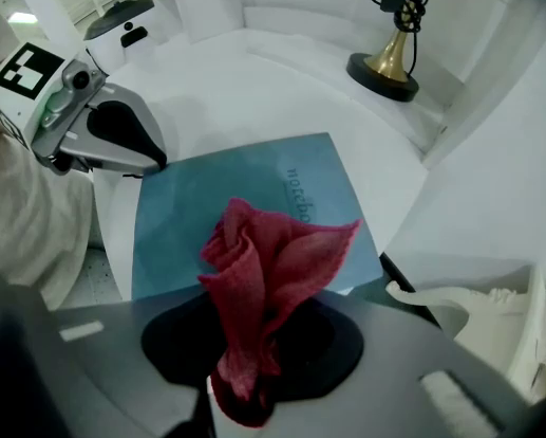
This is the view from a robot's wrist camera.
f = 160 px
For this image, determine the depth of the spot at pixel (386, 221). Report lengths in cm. The camera sees the spot at pixel (386, 221) at a depth of 14.0 cm.
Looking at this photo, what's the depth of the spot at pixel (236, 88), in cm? The z-distance from the camera to the spot at pixel (236, 88) is 20.1 cm.
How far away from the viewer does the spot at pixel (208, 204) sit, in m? Seen from the camera, the spot at pixel (208, 204) lies at a depth of 0.134 m.
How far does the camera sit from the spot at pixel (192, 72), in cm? Looking through the camera, the spot at pixel (192, 72) is about 23.1 cm away.
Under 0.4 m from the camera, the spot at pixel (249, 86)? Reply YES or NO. YES
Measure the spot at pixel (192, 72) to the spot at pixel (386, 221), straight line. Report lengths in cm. From the spot at pixel (192, 72) to the spot at pixel (386, 221) it is 42.6 cm.
